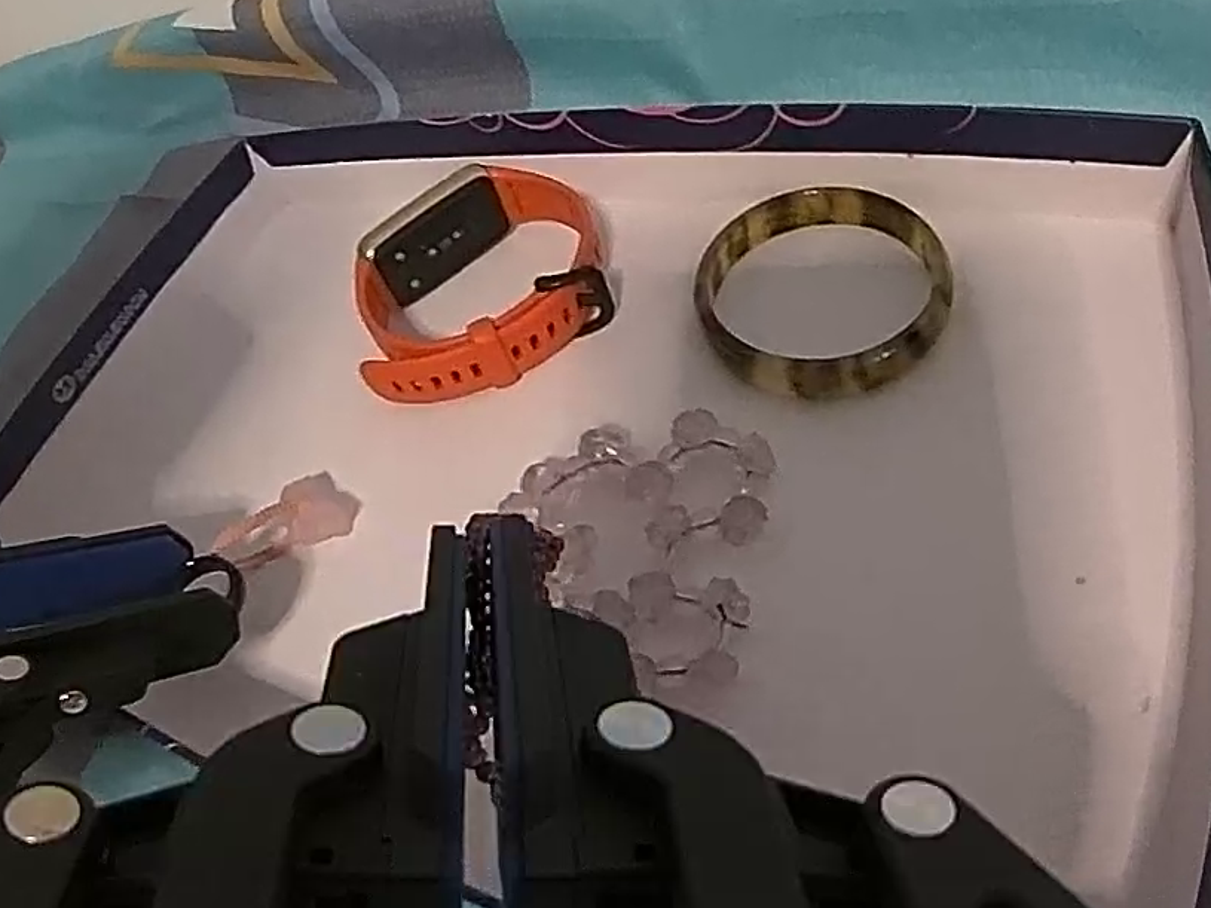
The true width of the orange watch is 0.066 m.
The orange watch appears at a camera distance of 0.252 m.
